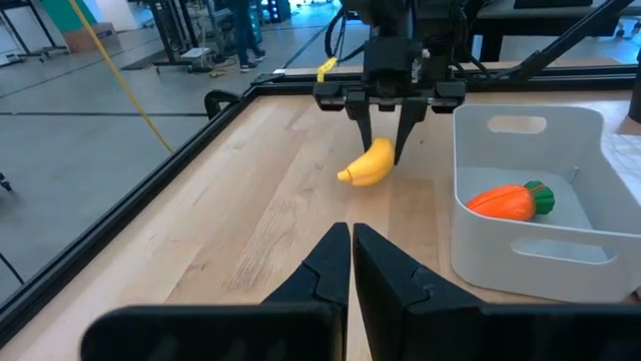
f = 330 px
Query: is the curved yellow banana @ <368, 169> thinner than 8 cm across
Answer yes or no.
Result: yes
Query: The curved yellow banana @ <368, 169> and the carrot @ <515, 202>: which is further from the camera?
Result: curved yellow banana
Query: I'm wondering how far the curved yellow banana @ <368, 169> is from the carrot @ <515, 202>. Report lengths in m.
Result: 0.144
